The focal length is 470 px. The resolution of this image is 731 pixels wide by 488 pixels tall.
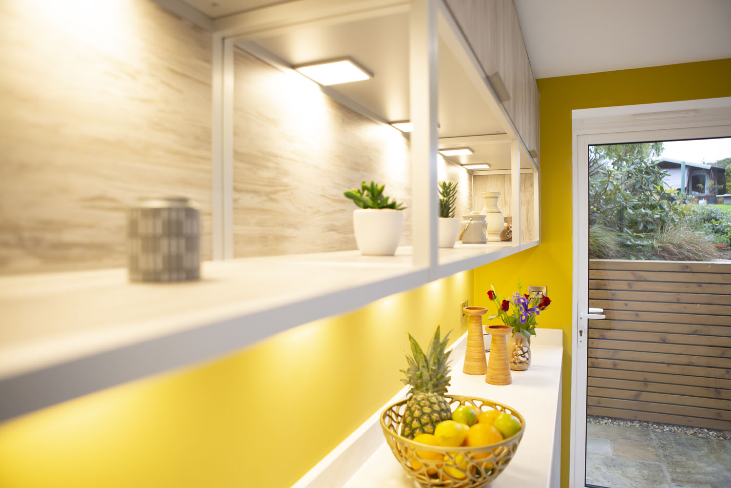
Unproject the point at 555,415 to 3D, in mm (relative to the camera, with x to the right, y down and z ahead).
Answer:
(676, 608, 1666)

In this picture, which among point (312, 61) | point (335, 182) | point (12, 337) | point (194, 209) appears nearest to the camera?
point (12, 337)

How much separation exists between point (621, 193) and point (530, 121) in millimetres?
1038

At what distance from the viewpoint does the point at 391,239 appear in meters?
0.86

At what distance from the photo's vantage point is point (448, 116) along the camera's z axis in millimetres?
1472

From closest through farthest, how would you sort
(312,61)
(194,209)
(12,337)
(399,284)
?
(12,337) < (194,209) < (399,284) < (312,61)

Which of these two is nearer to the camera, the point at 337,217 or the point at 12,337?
the point at 12,337

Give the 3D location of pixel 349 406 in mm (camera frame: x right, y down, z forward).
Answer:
(-45, 452, 1302)

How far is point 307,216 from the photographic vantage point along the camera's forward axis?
1010 millimetres

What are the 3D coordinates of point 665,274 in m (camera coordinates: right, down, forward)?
(1.77, 0.18, 2.76)

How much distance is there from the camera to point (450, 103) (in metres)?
1.32

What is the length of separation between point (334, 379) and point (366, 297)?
0.80 metres

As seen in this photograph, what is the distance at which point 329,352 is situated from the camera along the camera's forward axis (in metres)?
1.18

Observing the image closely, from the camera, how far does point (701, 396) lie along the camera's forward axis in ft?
9.05

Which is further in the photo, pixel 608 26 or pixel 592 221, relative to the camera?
pixel 592 221

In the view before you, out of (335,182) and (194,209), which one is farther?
(335,182)

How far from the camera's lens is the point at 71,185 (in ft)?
1.73

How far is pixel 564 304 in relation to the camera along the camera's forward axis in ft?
9.27

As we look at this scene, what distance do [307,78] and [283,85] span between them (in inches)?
3.9

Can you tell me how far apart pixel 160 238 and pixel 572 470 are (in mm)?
3175

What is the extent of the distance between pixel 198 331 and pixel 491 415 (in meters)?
1.05

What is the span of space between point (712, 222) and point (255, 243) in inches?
115

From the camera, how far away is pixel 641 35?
2205 mm
